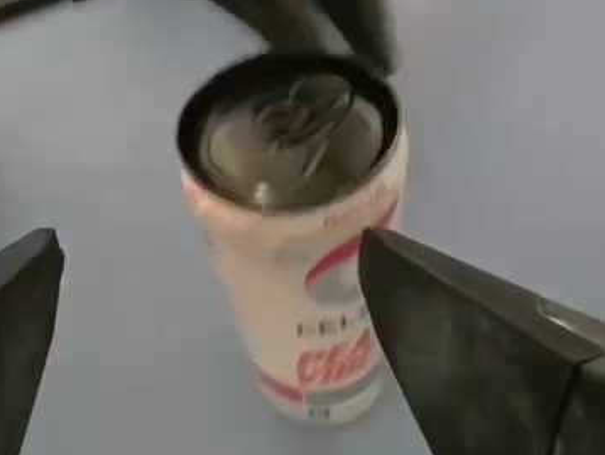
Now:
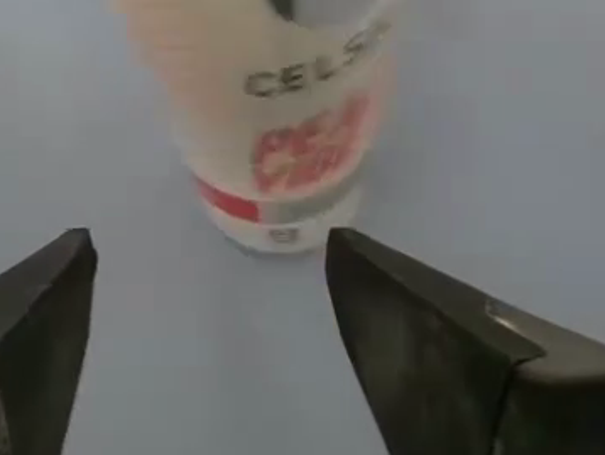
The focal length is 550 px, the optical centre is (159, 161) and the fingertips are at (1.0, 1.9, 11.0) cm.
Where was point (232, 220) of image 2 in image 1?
[282, 400]
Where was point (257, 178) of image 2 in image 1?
[301, 377]
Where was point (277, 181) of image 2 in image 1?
[315, 379]
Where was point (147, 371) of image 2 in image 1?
out of view
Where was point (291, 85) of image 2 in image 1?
[325, 330]
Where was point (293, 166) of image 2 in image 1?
[325, 370]
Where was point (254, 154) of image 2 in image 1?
[299, 364]
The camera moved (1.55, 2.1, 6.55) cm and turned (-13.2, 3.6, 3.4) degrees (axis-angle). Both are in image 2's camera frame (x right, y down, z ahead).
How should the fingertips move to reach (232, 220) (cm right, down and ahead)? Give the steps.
In image 1: (282, 400)
Lens distortion: small, but the point shifts too little to triangulate reliably
Estimated depth: about 15.6 cm
Right of the camera = (x - centre x) * depth / focal length = (232 - 159) * 15.6 / 550 = 2.1 cm
Down from the camera = (y - centre y) * depth / focal length = (220 - 161) * 15.6 / 550 = 1.7 cm
Offset = (right, down, depth) - fingertips = (2.1, 1.7, 15.6) - (1.0, 1.9, 11.0) = (1.1, -0.2, 4.6) cm
Would closing now pinch that exact spot? no
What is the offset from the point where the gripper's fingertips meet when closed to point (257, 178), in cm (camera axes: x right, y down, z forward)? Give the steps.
In image 1: (301, 377)
Lens distortion: small
Without the rotation = (301, 377) rotated by (13.2, -3.6, -3.4) degrees = (266, 232)
Parallax in y = 232 - 178 = 54 px
Pixels from centre = 232 - 161 = 71 px
Depth = (focal length * move down - pixels from centre * move ahead) / parallax = (550 * 2.1 - 71 * 6.55) / 54 = (1155 - 465.05) / 54 = 689.95 / 54 = 12.8 cm
Right of the camera = (x - centre x) * depth / focal length = (257 - 159) * 12.8 / 550 = 2.3 cm
Down from the camera = (y - centre y) * depth / focal length = (178 - 161) * 12.8 / 550 = 0.4 cm
Offset = (right, down, depth) - fingertips = (2.3, 0.4, 12.8) - (1.0, 1.9, 11.0) = (1.3, -1.5, 1.8) cm
Would closing now pinch that exact spot? no
